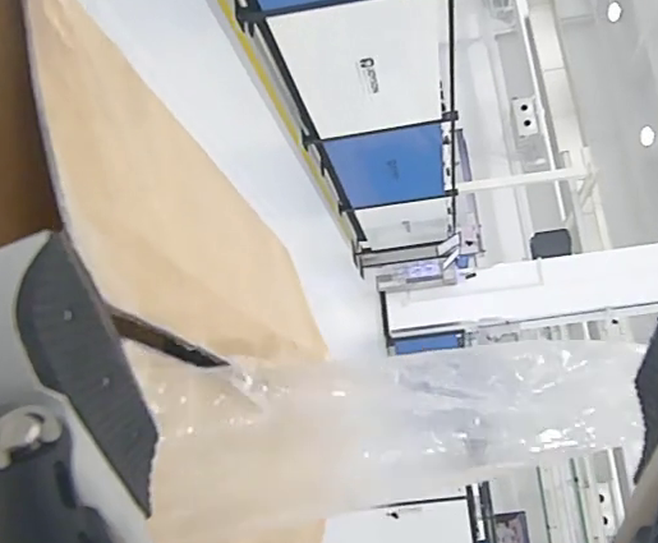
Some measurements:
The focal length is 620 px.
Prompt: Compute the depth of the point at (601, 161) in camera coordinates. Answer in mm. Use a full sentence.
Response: The point at (601, 161) appears at a camera distance of 6796 mm.

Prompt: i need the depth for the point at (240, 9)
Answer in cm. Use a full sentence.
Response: Measured from the camera, the point at (240, 9) is 307.2 cm away.

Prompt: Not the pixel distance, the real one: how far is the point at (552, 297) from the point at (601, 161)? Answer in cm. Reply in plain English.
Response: Straight-line distance, the point at (552, 297) to the point at (601, 161): 187.0 cm.

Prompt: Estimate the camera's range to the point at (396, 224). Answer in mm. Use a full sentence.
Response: The range from the camera to the point at (396, 224) is 5740 mm.

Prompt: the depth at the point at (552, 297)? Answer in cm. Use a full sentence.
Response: The estimated depth of the point at (552, 297) from the camera is 613.6 cm.

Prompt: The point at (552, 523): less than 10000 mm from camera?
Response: Yes

